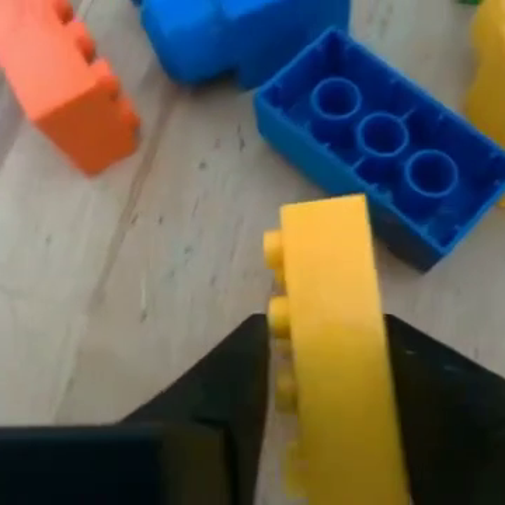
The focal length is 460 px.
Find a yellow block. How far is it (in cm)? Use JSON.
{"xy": [345, 462], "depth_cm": 8.2}
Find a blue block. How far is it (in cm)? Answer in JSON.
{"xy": [373, 139], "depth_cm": 12.0}
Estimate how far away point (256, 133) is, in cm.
14.1
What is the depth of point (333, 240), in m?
0.093
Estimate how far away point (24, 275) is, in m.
0.130
